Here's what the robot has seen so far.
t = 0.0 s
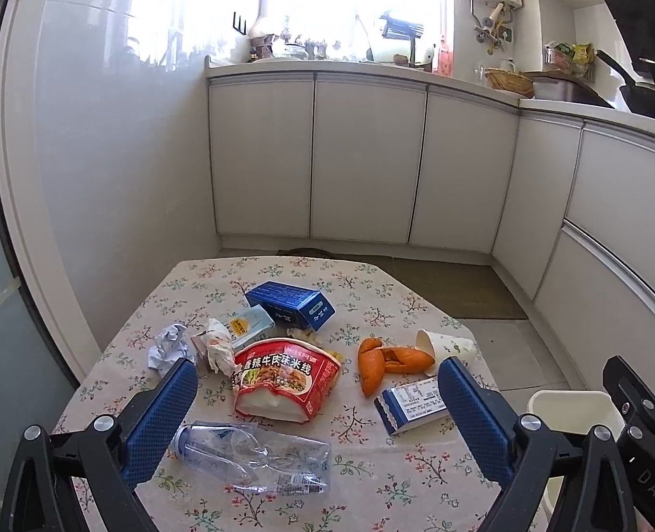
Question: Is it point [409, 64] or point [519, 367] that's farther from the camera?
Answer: Comparing how far point [409, 64] and point [519, 367] are from the camera, the farther is point [409, 64].

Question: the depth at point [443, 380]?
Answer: The camera is separated from point [443, 380] by 10.3 cm.

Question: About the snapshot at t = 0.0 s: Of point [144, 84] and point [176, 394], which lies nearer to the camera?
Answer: Looking at point [144, 84] and point [176, 394], the camera sits closer to point [176, 394].

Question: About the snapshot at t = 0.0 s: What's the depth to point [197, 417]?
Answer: The z-distance from the camera to point [197, 417] is 30.3 cm.

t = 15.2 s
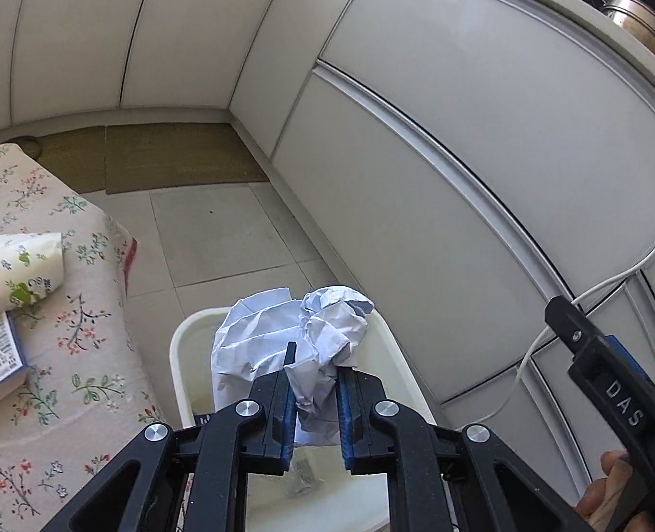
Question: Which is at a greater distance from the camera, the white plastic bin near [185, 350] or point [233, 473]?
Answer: Depth comparison of the white plastic bin near [185, 350] and point [233, 473]: the farther is the white plastic bin near [185, 350].

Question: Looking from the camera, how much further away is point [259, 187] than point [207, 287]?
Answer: In this image, point [259, 187] is behind point [207, 287] by roughly 28.6 cm.

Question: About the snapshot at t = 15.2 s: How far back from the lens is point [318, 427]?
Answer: The distance from the camera to point [318, 427] is 10.3 cm.

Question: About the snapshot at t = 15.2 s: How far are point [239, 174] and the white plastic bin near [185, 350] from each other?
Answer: Straight-line distance, point [239, 174] to the white plastic bin near [185, 350]: 72.3 cm.

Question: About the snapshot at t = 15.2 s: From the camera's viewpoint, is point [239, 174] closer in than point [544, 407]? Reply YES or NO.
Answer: NO.

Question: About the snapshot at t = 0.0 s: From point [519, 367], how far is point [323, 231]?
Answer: The 3D distance between point [519, 367] and point [323, 231] comes to 87.1 cm.

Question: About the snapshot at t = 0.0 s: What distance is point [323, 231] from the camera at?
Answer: From where the picture was taken, point [323, 231] is about 118.2 cm away.

